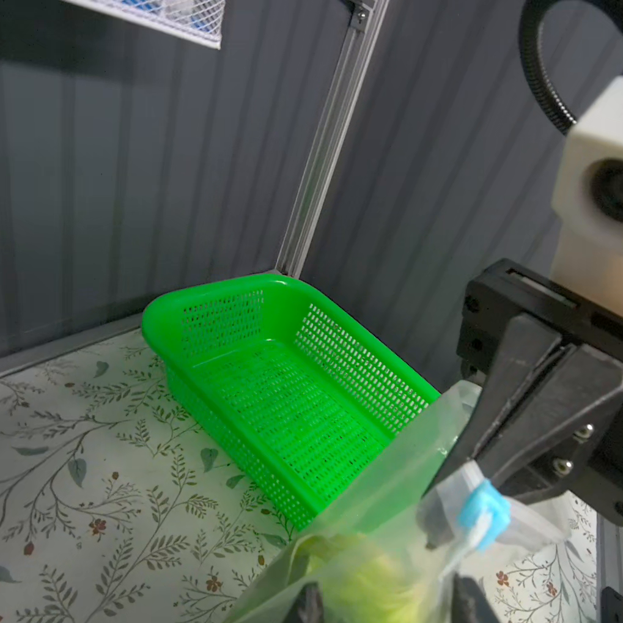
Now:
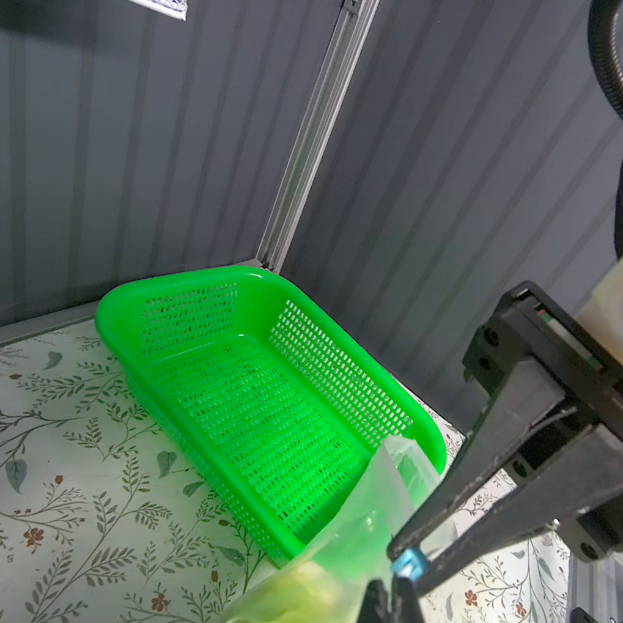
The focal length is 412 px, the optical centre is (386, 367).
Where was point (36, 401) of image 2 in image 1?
[90, 406]
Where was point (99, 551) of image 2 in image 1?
[156, 539]
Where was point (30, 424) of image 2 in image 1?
[86, 427]
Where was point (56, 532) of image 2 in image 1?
[117, 522]
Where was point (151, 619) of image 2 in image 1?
[207, 598]
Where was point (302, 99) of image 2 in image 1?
[314, 114]
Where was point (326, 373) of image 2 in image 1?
[351, 371]
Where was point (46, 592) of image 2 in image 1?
[112, 575]
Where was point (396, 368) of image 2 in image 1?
[415, 366]
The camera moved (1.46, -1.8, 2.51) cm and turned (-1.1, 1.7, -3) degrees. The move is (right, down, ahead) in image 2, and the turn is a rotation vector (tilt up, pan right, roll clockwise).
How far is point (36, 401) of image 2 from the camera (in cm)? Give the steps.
In image 1: (90, 406)
Lens distortion: small
Corrected for the turn = (90, 406) rotated by (1.1, -1.7, 3) degrees = (70, 383)
Parallax in x = 70 − 36 = 34 px
Pixels from centre = 70 − 386 = -316 px
Depth = (focal length × move right − pixels from centre × move ahead) / parallax = (412 × 1.46 − (-316) × 2.51) / 34 = (601.52 − (-793.16)) / 34 = 1394.68 / 34 = 41.0 cm
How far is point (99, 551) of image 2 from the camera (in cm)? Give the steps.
In image 1: (156, 539)
Lens distortion: small, but non-square pixels can throw off triangulation
Depth ≈ 35.5 cm
